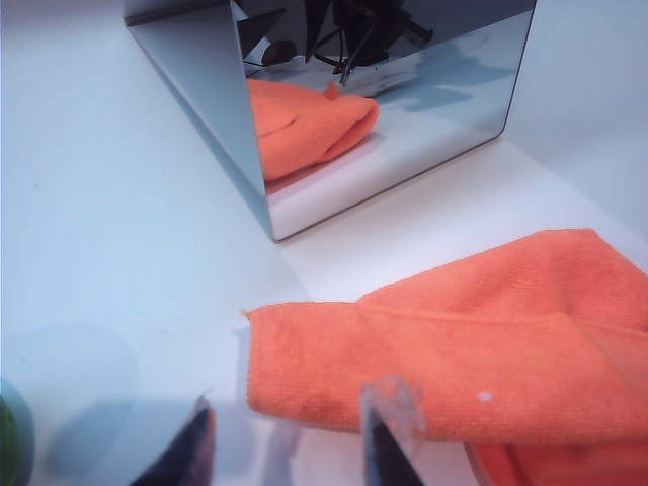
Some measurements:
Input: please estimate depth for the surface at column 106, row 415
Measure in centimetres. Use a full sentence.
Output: In this image, the depth of the surface at column 106, row 415 is roughly 21.2 centimetres.
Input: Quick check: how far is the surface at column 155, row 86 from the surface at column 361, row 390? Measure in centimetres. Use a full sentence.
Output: The straight-line distance between the surface at column 155, row 86 and the surface at column 361, row 390 is 25.7 centimetres.
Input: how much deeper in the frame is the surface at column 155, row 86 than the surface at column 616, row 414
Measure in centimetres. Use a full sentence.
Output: Compared with the surface at column 616, row 414, the surface at column 155, row 86 is farther from the lens by 14.0 centimetres.
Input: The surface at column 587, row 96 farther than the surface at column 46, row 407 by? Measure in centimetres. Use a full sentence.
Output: How much farther the surface at column 587, row 96 is than the surface at column 46, row 407 from the camera: 17.4 centimetres.
